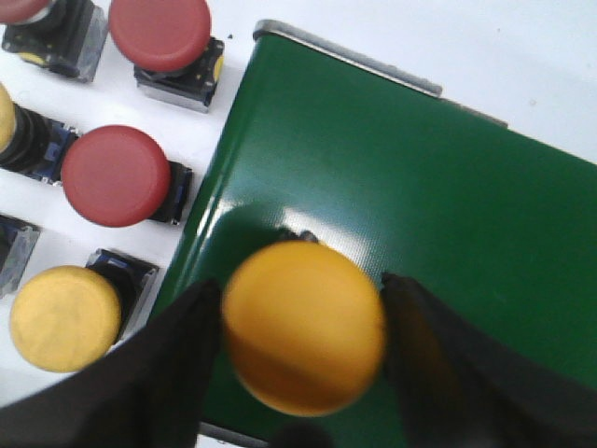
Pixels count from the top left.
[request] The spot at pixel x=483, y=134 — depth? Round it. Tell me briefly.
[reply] About 8 in.
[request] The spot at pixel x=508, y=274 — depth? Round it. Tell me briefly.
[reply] About 7 in.
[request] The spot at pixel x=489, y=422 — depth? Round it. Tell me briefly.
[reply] About 3 in.
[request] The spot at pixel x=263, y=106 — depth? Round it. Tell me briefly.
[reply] About 7 in.
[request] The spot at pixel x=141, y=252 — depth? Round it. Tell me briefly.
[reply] About 9 in.
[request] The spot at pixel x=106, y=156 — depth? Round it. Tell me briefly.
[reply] About 7 in.
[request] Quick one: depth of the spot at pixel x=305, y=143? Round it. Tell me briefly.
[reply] Depth: 7 in.
